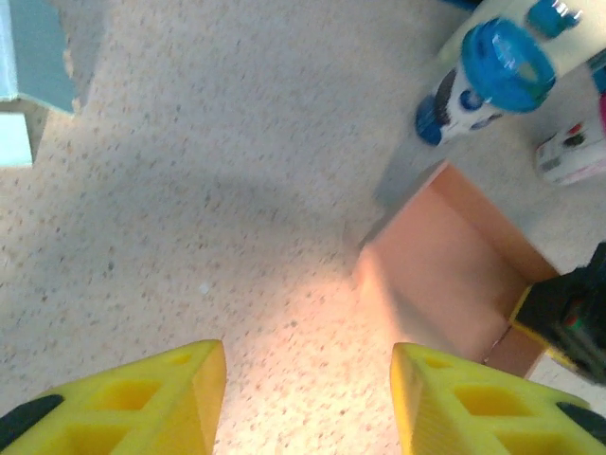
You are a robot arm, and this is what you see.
Input: dist point [238, 315] to point [533, 35], in mm? Leave out the unit.
Output: 400
Input: What's farther from the viewpoint: point [533, 35] or point [329, 413]?
Output: point [533, 35]
Input: Checking: how far is point [372, 318] from point [329, 413], in mm? Leave out the unit.
Output: 82
Input: Which is further into the scene, point [53, 179] or point [372, 318]?
Output: point [372, 318]
Input: What's the camera's distance to point [300, 369], in mm? Leave out the unit.
Output: 273
Input: Camera-to-point [77, 139] range, in mm? Leave out the unit.
Output: 268
Input: how far away is point [238, 315] from the camera in this shot
(Unit: mm) Leave out the unit.
Output: 269
